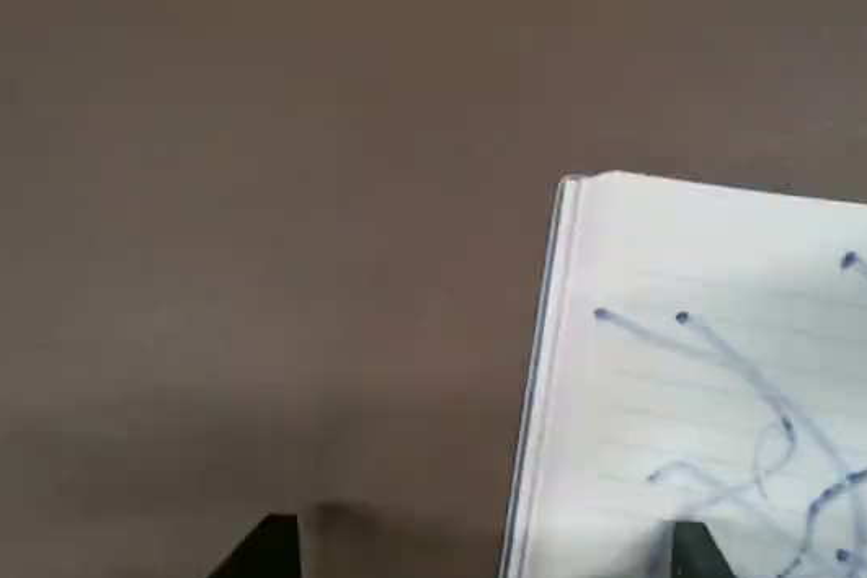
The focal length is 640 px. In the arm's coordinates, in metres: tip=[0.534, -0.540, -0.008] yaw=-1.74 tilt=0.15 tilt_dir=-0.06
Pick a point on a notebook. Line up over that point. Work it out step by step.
Notebook: pixel (797, 374)
Going straight down, the gripper lands at: (488, 527)
Gap right in the picture ≈ 0.072 m
Gap up in the picture ≈ 0.039 m
Picture right, in the arm's axes = (cos(yaw), sin(yaw)) = (cos(-1.74), sin(-1.74)) = (-0.168, -0.986)
Picture up, in the arm's axes = (-sin(yaw), cos(yaw)) = (0.986, -0.168)
Move = gap right × picture right + gap up × picture up = 0.072 × (-0.168, -0.986) + 0.039 × (0.986, -0.168) = (0.026, -0.078) m
Target = tip + move = (0.534, -0.540) + (0.026, -0.078) = (0.560, -0.618) m
Length of the move = √(0.026² + (-0.078)²) = 0.082 m
Lined up before the move (within 0.02 m)? 0.082 ≥ 0.02, so no
